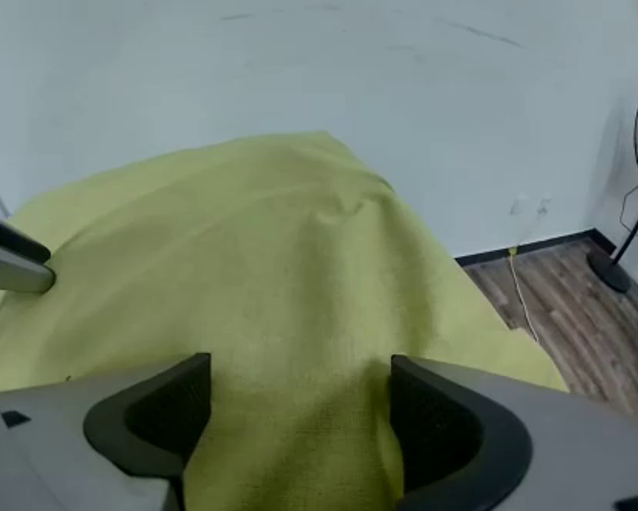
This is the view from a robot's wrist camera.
which is nearer, the spot at pixel <236, 178> or the spot at pixel <238, 114>
=> spot at pixel <236, 178>
I need to know which of the spot at pixel <118, 89> and the spot at pixel <456, 126> is farther from the camera.
=> spot at pixel <456, 126>
Can you measure the spot at pixel <488, 71> to the spot at pixel <258, 175>? (in centimetres) Digits only.
=> 87.6
Determine whether the spot at pixel <258, 175> is positioned farther from the camera than the spot at pixel <483, 108>.
=> No.
What is the distance between the camera and the spot at pixel <488, 71>? (in centimetres) Digits only.
=> 54.8
In the actual world, the spot at pixel <456, 126> is how far from the spot at pixel <118, 89>? (in centimetres) Digits only.
=> 107.8
I want to know how far the spot at pixel <236, 178> is from the spot at pixel <483, 108>. (in centimetres) Digits only.
=> 88.3
